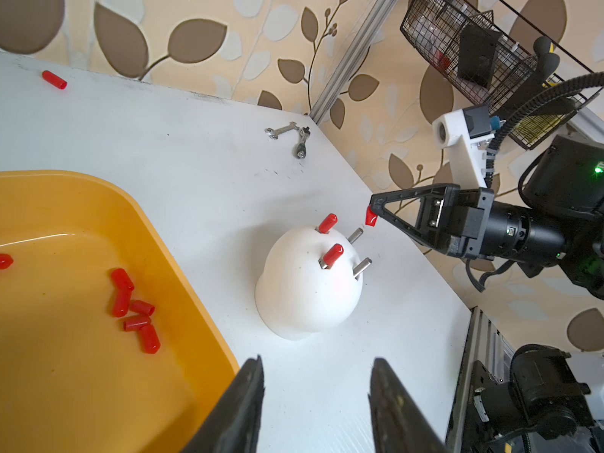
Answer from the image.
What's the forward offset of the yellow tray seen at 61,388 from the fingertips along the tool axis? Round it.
0.05m.
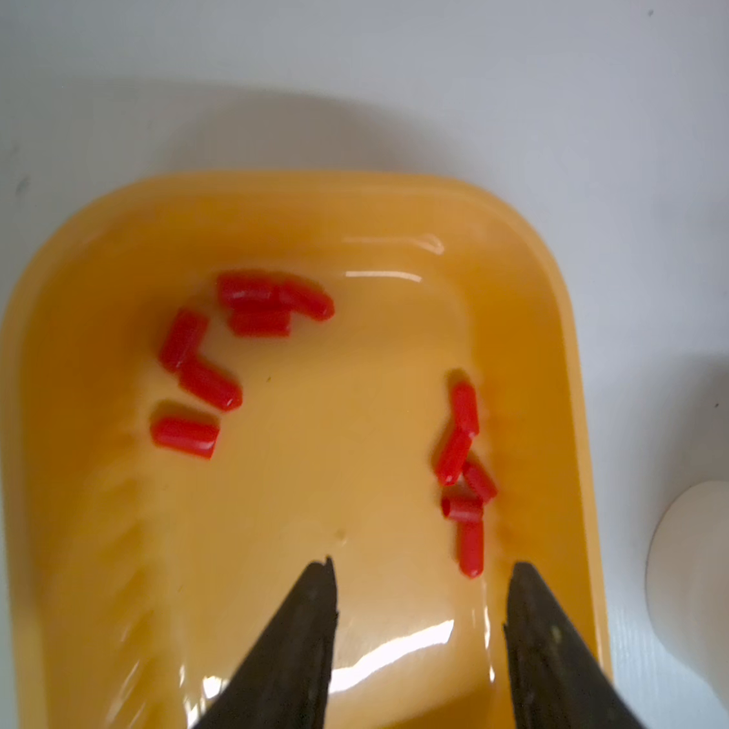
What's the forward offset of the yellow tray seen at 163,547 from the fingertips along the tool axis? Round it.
0.05m.
